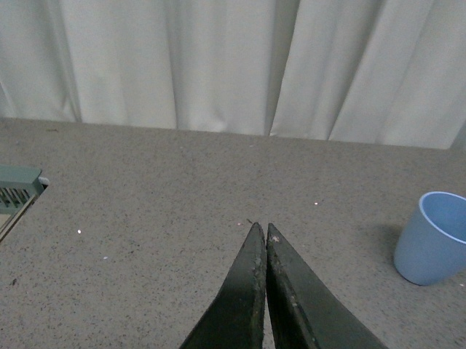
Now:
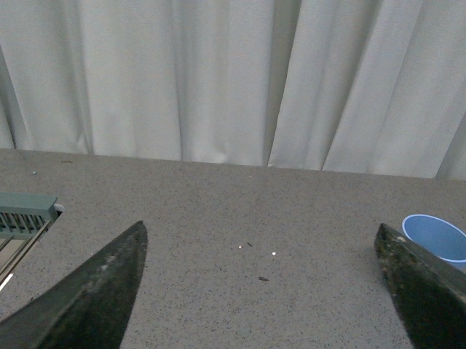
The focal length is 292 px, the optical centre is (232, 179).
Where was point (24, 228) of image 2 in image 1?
[9, 202]
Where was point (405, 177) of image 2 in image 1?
[417, 147]
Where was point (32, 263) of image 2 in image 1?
[14, 242]
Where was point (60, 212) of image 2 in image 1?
[45, 186]
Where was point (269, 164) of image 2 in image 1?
[272, 133]
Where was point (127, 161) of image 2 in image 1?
[118, 130]
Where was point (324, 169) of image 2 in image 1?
[330, 138]
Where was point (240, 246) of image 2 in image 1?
[239, 223]
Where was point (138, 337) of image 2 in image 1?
[129, 322]
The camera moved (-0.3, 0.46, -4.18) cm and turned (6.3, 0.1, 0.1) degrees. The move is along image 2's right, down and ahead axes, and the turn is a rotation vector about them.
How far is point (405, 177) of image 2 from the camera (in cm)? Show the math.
Same point in image 1: (417, 147)
Lens distortion: small
Corrected for the turn = (417, 147) rotated by (-6.3, -0.1, -0.1) degrees = (415, 179)
Disparity in x = 415 − 405 = 10 px
Pixels from centre = 415 − 232 = 183 px
Depth = (focal length × move right − pixels from centre × move ahead) / disparity = (292 × (-0.3) − 183 × (-4.18)) / 10 = (-87.6 − (-764.94)) / 10 = 677.34 / 10 = 67.7 cm
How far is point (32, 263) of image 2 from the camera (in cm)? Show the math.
Same point in image 1: (14, 242)
Lens distortion: small
Corrected for the turn = (14, 242) rotated by (-6.3, -0.1, -0.1) degrees = (7, 277)
Disparity in x = 7 − 32 = -25 px
Pixels from centre = 7 − 232 = -225 px
Depth = (focal length × move right − pixels from centre × move ahead) / disparity = (292 × (-0.3) − (-225) × (-4.18)) / (-25) = (-87.6 − 940.5) / (-25) = -1028.1 / (-25) = 41.1 cm
